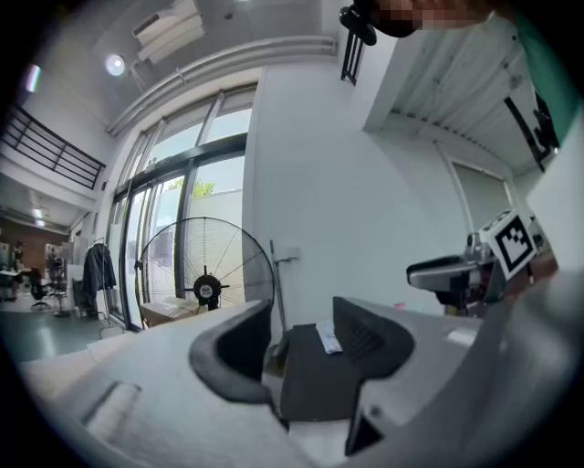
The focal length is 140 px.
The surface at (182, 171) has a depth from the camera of 142 cm.
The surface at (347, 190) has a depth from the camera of 100 cm.
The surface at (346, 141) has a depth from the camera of 109 cm.
